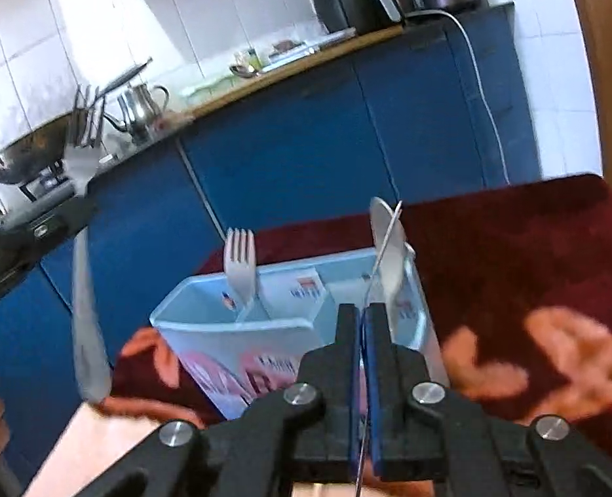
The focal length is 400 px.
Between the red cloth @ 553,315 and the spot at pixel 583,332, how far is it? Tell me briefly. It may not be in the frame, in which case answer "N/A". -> Just about 3.1 centimeters.
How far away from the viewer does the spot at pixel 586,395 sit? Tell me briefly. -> It's 21.1 centimeters away.
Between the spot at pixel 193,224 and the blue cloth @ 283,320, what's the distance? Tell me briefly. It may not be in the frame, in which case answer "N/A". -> N/A
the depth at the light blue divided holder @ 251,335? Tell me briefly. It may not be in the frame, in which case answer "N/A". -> Maybe 22.9 centimeters.
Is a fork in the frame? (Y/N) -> Y
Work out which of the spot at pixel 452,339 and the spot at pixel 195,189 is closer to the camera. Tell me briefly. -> The spot at pixel 452,339 is closest.
